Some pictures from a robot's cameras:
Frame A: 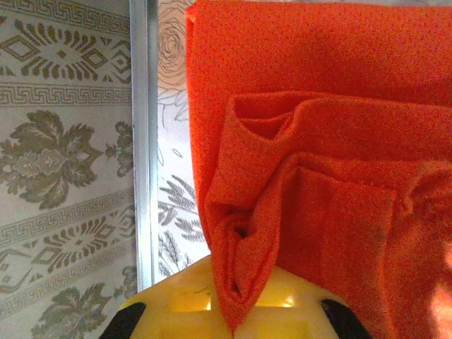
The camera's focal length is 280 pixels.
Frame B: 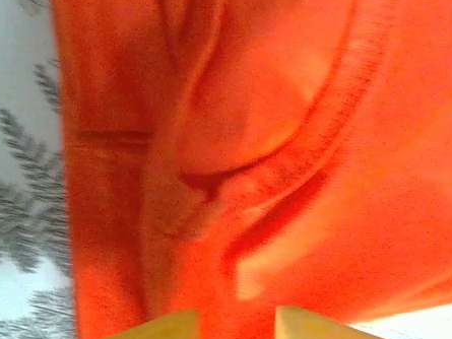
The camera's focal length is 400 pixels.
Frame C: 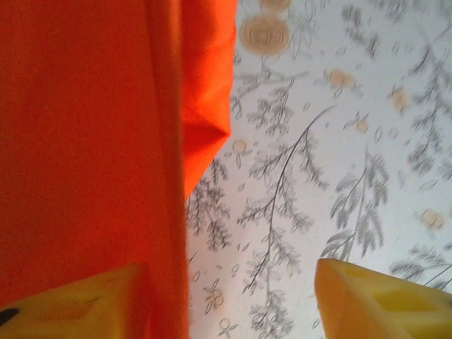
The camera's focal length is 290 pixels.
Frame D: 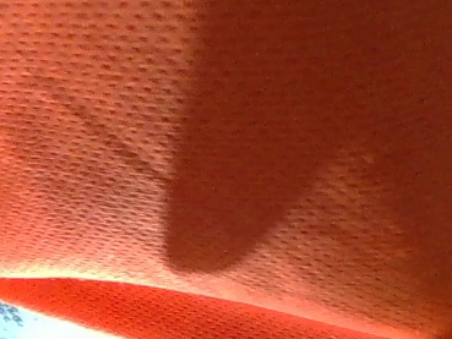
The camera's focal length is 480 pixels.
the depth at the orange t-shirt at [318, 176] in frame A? approximately 0.098 meters
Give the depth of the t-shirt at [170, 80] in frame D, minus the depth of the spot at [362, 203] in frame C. -0.113 meters
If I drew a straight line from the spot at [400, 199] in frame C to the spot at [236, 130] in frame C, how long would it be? approximately 0.118 meters
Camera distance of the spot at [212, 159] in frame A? approximately 0.101 meters
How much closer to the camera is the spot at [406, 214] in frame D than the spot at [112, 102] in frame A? 0.144 meters
